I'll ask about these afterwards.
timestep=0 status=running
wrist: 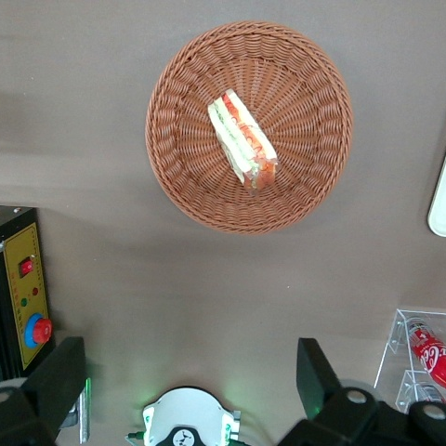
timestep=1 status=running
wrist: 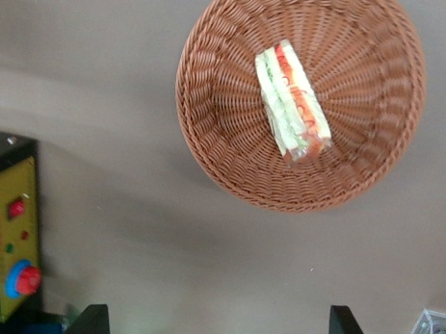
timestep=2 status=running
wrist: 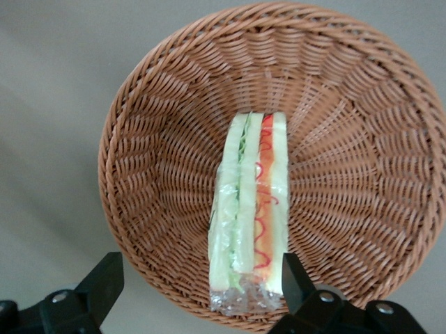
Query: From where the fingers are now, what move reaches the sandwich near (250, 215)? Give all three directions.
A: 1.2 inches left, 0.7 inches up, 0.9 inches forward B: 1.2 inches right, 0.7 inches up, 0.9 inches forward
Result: B
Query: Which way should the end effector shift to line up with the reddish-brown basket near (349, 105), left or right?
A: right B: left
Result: A
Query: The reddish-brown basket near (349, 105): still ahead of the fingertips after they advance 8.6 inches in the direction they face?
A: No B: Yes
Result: A
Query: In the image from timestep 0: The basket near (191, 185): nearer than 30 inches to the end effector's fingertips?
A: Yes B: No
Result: A
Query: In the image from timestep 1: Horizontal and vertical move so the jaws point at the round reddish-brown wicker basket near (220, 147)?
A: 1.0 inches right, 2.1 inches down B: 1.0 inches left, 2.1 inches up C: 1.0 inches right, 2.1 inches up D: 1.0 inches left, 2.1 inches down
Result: B
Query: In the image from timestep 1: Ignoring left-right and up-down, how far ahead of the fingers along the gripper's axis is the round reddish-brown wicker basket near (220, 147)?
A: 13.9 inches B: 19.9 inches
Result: A
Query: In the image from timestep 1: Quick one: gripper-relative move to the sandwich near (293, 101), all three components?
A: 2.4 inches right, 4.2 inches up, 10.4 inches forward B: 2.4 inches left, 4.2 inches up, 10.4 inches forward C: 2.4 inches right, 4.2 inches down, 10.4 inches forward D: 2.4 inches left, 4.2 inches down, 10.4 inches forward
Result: A
